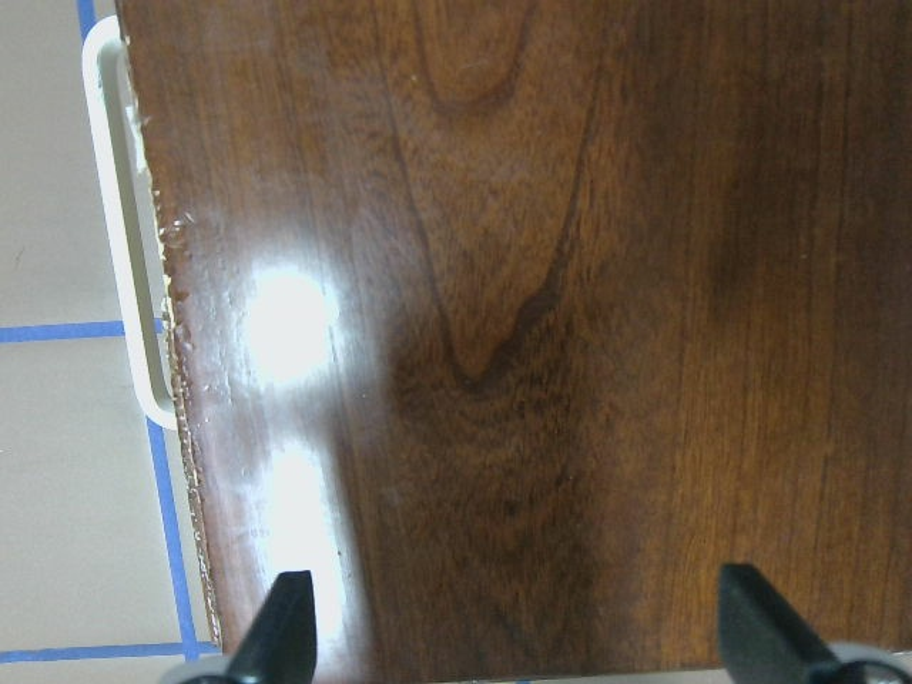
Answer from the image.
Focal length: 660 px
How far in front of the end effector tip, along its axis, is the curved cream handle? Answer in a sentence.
The curved cream handle lies ahead of the gripper tips, along the gripper axis, by 112 millimetres.
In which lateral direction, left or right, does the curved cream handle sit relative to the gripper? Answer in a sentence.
To reach the curved cream handle, the hand has to go left.
